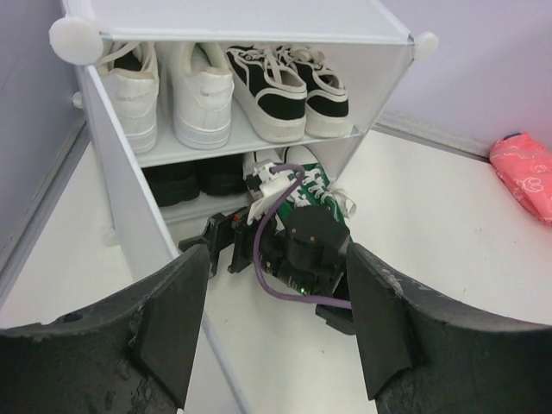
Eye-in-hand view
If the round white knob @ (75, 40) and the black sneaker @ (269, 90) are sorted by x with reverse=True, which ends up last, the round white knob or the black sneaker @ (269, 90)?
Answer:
the round white knob
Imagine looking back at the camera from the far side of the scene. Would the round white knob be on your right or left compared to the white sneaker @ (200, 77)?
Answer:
right
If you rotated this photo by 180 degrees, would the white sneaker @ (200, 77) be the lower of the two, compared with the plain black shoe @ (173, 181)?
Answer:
yes
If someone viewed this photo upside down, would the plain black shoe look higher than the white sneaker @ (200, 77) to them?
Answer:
yes
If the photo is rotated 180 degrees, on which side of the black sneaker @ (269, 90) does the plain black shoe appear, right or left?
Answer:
right
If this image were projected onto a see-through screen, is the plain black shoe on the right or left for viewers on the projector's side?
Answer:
left
